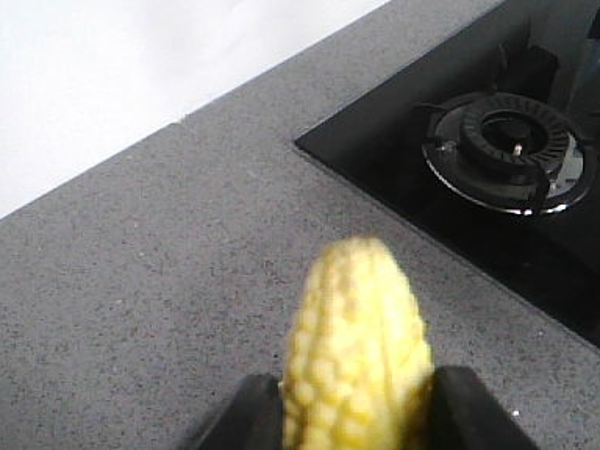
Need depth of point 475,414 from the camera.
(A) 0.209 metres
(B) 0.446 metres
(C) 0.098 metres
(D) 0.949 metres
C
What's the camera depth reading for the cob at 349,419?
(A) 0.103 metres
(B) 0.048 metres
A
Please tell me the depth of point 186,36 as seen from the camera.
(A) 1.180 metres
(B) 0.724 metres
B
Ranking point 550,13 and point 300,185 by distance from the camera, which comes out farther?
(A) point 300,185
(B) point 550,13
B
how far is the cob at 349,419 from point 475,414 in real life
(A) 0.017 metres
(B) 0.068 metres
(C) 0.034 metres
A
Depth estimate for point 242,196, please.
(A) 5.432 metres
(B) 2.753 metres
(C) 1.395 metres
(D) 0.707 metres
D
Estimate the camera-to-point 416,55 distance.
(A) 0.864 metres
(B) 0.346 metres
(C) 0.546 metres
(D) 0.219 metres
A
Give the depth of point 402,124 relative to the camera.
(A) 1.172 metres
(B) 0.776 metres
B
